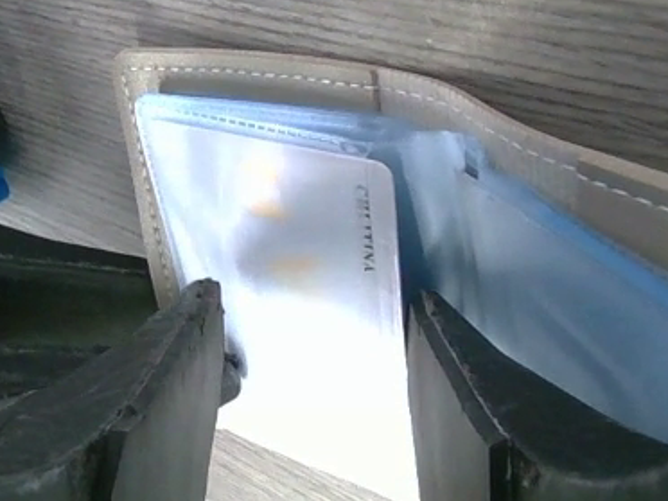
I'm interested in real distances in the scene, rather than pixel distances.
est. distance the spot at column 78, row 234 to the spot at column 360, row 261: 12.0 centimetres
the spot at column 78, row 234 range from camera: 22.5 centimetres
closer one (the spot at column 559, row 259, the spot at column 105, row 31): The spot at column 559, row 259
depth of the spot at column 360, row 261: 13.5 centimetres
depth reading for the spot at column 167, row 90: 16.0 centimetres
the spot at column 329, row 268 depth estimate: 14.0 centimetres
